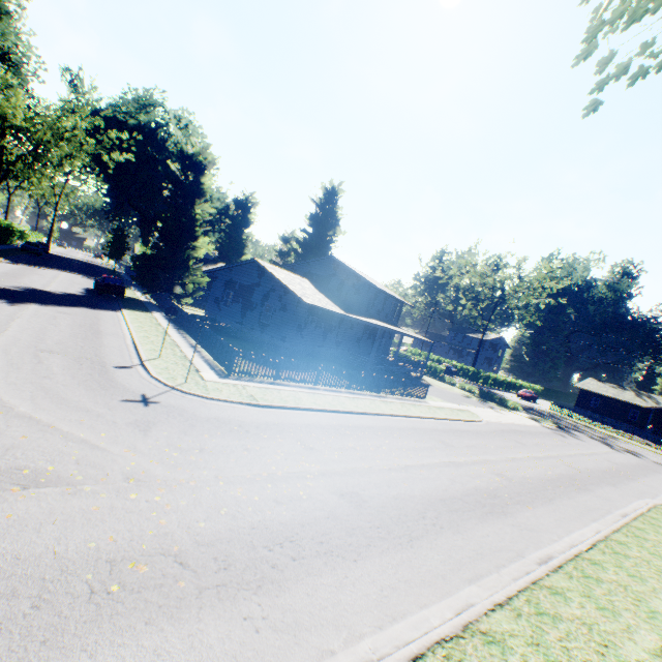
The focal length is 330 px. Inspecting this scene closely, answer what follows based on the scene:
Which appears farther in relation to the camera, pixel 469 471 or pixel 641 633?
pixel 469 471

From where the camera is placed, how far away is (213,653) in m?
3.82

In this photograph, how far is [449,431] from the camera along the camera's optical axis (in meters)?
17.4

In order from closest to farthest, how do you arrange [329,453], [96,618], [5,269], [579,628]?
[96,618] → [579,628] → [329,453] → [5,269]

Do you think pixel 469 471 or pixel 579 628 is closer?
pixel 579 628

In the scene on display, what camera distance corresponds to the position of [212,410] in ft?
35.3

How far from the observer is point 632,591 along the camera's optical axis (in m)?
7.50

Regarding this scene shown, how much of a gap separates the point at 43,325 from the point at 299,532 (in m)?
15.1

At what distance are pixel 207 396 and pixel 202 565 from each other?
719cm

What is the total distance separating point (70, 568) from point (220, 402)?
7.36m

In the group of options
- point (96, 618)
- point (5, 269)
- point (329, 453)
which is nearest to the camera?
point (96, 618)

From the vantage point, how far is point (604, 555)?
876 cm

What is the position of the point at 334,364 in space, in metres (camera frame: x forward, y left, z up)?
(28.80, -0.31, -2.92)

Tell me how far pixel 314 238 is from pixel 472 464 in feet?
155

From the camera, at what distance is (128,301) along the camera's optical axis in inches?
1120

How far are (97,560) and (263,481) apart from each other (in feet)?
11.4

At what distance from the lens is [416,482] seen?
10000mm

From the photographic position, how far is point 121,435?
7660mm

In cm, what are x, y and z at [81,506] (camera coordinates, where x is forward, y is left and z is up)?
(532, 401, -282)

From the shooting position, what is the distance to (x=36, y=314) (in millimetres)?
15812

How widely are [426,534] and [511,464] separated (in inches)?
375

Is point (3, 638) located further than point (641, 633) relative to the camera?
No

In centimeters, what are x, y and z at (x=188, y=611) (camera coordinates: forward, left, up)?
(420, 180, -356)
